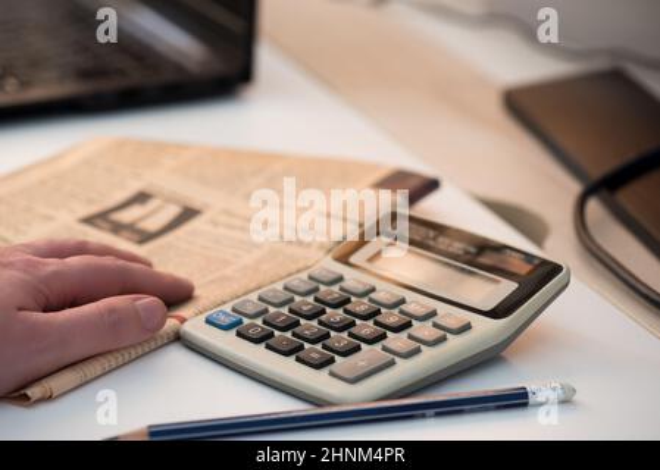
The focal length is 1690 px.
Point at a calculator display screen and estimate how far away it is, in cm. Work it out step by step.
Pixel: (437, 276)
Endpoints: (354, 254), (510, 293)
Apparent span = √((510 - 354)² + (293 - 254)²) = 161 px
Real span ≈ 7.0 cm
Distance = focal length × real span / apparent span = 1690 × 7.0 / 161 = 73.5 cm
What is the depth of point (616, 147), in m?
0.925
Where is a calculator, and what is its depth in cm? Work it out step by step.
Pixel: (381, 315)
Endpoints: (196, 350), (569, 276)
Apparent span = √((569 - 196)² + (350 - 276)²) = 380 px
Real span ≈ 16.0 cm
Distance = focal length × real span / apparent span = 1690 × 16.0 / 380 = 71.2 cm
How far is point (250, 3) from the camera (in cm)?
98.6
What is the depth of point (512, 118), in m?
1.002
